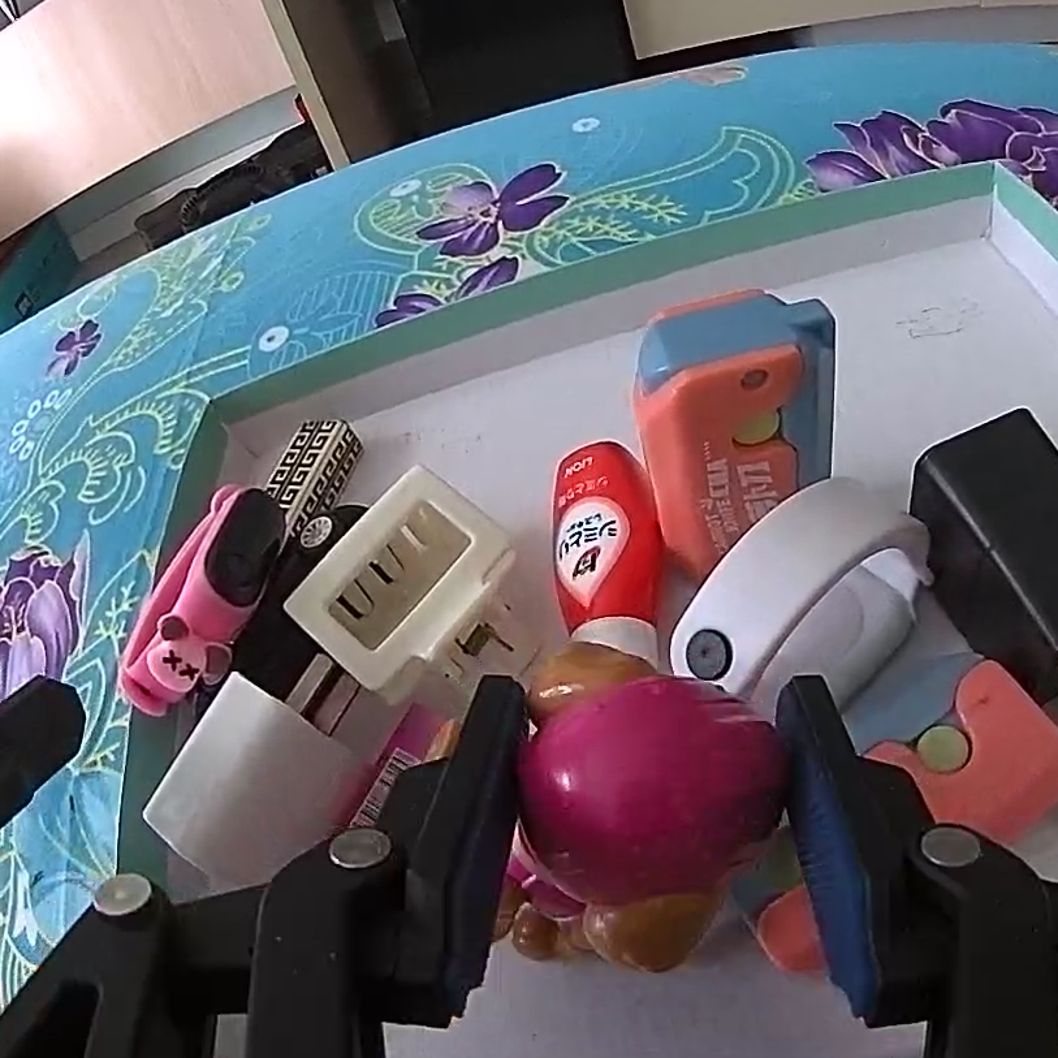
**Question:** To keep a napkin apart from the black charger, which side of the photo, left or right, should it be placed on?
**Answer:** left

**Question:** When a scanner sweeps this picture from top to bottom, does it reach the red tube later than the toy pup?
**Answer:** no

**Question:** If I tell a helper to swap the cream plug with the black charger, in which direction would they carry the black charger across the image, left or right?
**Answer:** left

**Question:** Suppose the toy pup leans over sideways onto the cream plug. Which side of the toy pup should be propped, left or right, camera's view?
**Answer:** left

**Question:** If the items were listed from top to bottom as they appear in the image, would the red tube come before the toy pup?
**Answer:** yes

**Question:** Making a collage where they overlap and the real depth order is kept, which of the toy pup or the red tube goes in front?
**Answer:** the toy pup

